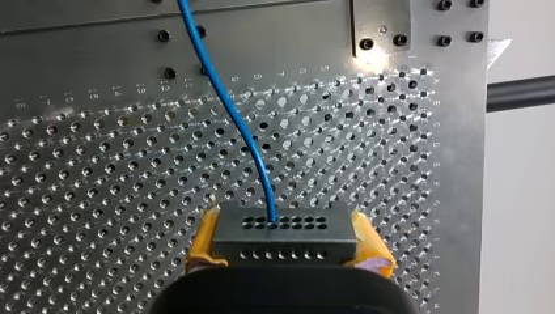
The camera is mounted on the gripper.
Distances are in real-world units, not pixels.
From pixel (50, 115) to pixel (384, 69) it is 0.292 metres.
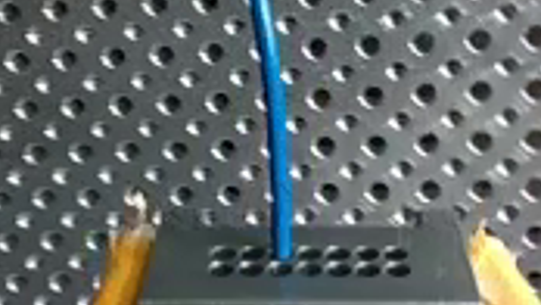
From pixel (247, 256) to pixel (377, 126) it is 0.242 metres.
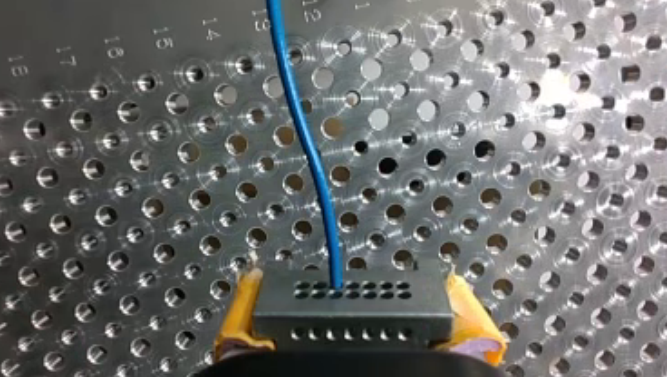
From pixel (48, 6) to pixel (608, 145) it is 0.230 metres.
